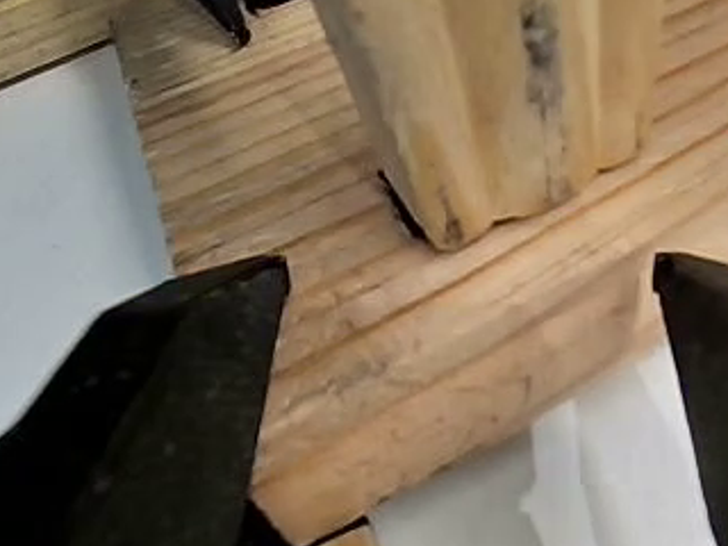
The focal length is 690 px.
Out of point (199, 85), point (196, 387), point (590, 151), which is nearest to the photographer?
point (196, 387)

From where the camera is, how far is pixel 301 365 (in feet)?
0.356

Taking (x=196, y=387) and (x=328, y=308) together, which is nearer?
(x=196, y=387)

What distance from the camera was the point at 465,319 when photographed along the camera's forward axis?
0.107 m

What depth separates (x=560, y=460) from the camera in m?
0.122

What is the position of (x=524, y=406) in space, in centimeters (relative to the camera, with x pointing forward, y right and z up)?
(11.6, 2.7, -2.3)

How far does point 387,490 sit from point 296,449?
0.020 metres

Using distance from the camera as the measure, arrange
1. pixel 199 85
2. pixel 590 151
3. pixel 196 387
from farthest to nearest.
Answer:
pixel 199 85 → pixel 590 151 → pixel 196 387

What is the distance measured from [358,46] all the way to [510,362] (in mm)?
54

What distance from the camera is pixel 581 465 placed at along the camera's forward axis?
12.0cm

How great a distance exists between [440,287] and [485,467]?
0.037m

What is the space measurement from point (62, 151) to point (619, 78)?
0.156 metres

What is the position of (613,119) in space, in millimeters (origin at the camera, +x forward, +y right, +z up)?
(109, 41, 26)

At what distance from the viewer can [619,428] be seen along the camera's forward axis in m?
0.122

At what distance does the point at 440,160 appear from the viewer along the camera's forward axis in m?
0.102

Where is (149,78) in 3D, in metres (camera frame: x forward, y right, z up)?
(0.178, -0.051, 0.048)

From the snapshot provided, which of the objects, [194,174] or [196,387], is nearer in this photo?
[196,387]

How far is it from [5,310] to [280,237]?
8.1 cm

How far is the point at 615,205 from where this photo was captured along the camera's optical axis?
0.112m

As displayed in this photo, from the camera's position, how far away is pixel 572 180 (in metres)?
0.111

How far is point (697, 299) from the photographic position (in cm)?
8.3

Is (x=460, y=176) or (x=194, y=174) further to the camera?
(x=194, y=174)

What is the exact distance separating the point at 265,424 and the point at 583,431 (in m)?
0.058
